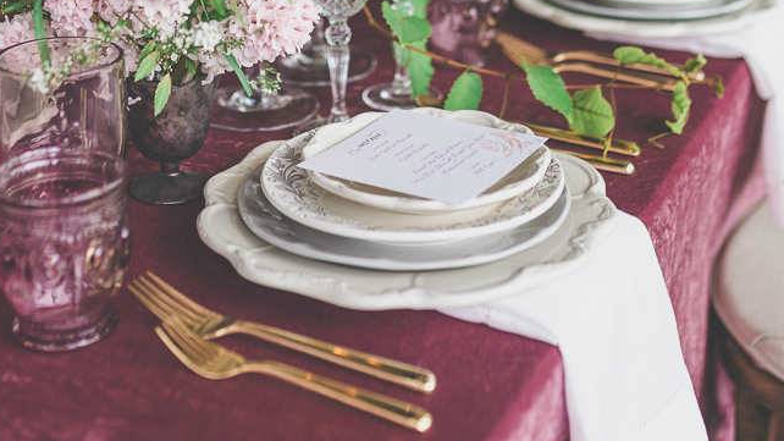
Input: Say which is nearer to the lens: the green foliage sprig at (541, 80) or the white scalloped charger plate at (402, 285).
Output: the white scalloped charger plate
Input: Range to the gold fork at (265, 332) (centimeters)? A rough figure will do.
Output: 110cm
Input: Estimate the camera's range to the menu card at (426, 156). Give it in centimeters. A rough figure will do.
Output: 121cm
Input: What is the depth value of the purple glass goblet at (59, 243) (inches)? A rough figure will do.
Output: 42in
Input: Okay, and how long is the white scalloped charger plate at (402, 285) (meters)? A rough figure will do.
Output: 0.27m
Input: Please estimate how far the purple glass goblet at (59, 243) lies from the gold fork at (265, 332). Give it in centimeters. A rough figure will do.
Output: 15cm
